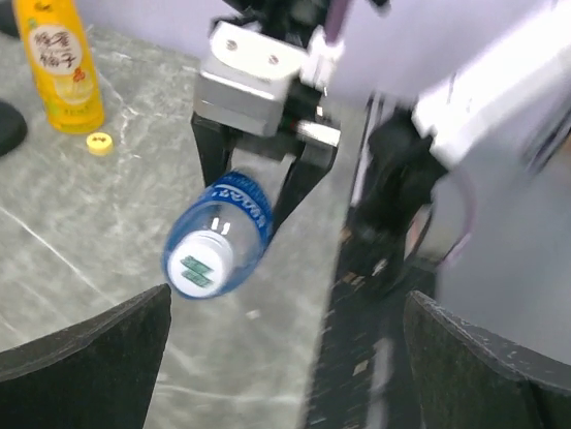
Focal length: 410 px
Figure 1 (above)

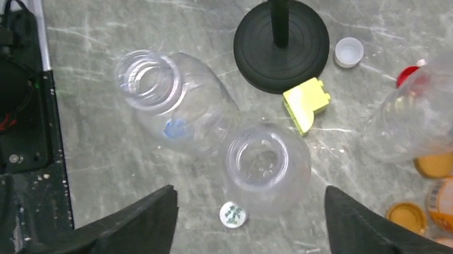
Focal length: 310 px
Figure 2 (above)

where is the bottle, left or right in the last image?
right

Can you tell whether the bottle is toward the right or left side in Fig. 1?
left

